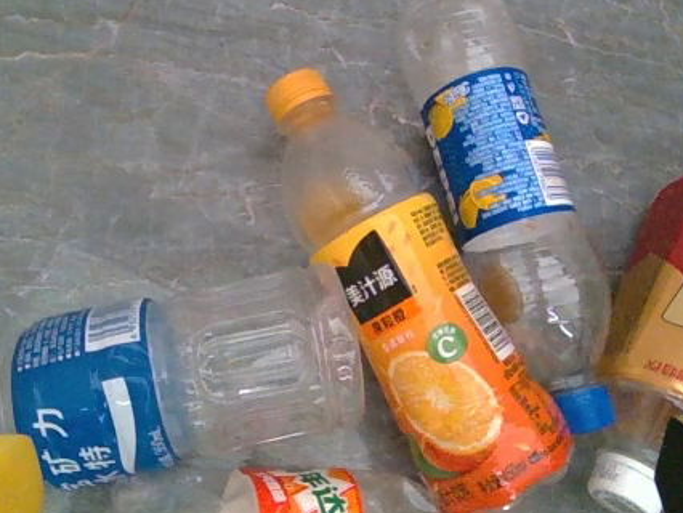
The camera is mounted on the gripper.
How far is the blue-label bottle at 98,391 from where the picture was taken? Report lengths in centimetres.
The depth is 21.2 centimetres.
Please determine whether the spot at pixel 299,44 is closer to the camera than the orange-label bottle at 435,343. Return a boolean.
false
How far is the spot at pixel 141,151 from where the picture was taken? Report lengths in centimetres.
Roughly 30.5 centimetres.
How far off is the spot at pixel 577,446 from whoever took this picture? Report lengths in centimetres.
It's about 32.1 centimetres away.
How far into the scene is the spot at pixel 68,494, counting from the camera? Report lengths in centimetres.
About 25.6 centimetres.
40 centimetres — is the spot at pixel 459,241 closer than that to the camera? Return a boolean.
true
